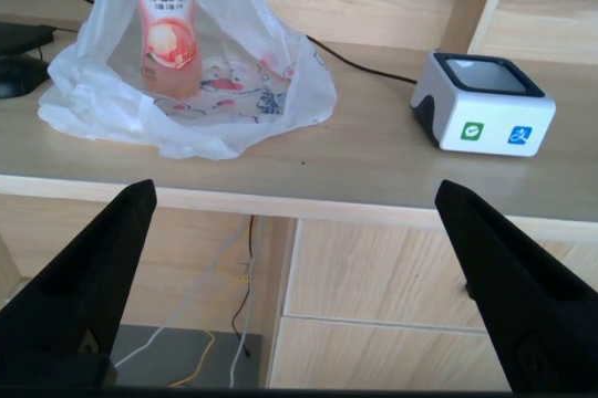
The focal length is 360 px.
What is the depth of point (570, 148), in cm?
36.0
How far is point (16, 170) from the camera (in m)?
0.286
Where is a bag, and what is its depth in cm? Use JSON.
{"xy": [266, 95], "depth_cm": 39.2}
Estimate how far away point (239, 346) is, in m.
1.106
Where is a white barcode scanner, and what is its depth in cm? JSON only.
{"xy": [483, 110], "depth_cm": 32.8}
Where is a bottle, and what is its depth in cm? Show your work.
Location: (169, 50)
Edges: (142, 50), (198, 48)
Apparent size = √((198 - 142)² + (50 - 48)²) = 56 px
Physical size ≈ 5.9 cm
Depth = focal length · physical size / apparent size = 360 · 5.9 / 56 = 37.9 cm
